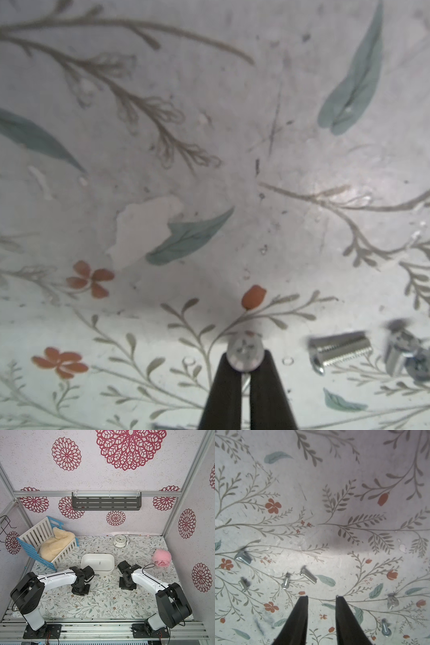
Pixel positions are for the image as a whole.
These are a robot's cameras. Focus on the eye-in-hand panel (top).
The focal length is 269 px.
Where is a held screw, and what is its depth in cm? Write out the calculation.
Pixel: (244, 351)
Opposite edges: (226, 352), (264, 352)
Apparent span = 264 - 226 = 38 px
Real span ≈ 1.4 cm
Depth = focal length * real span / apparent span = 269 * 1.4 / 38 = 9.9 cm
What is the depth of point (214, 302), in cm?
9.3
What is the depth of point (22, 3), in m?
0.06
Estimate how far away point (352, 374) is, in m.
0.11
